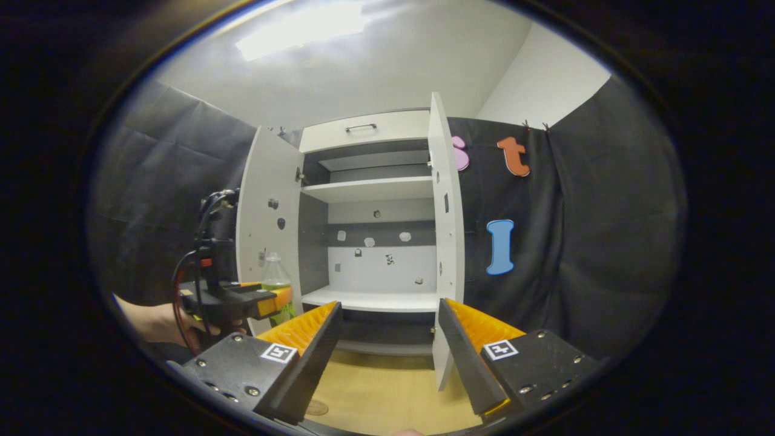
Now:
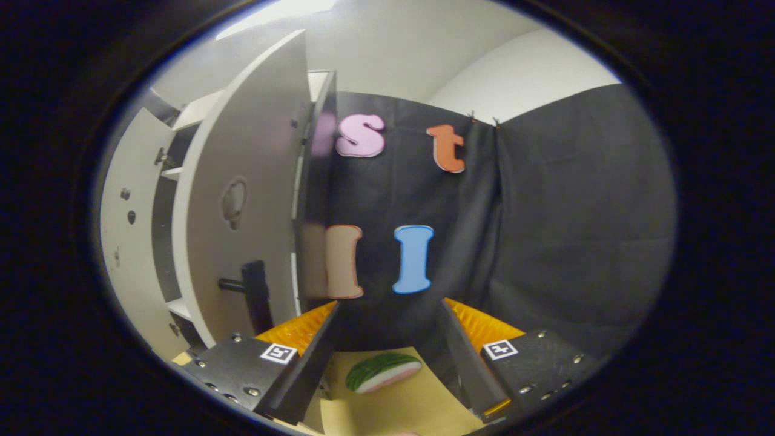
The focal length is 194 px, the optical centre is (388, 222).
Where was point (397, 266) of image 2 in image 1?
[490, 253]
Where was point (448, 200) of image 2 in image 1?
[522, 198]
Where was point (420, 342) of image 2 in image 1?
[505, 319]
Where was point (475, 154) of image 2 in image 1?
[536, 158]
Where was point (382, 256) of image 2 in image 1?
[479, 246]
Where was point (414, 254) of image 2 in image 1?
[501, 243]
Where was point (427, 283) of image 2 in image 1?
[511, 266]
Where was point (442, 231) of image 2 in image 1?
[520, 223]
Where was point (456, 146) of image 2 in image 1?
[520, 154]
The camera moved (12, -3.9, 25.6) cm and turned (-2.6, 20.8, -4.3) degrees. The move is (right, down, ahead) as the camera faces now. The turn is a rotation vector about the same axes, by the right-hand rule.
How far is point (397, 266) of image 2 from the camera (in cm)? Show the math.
In image 1: (490, 253)
Lens distortion: too large to triangulate
Depth ≈ 72.6 cm
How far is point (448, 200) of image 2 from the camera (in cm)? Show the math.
In image 1: (522, 198)
Lens distortion: too large to triangulate
Depth ≈ 78.1 cm
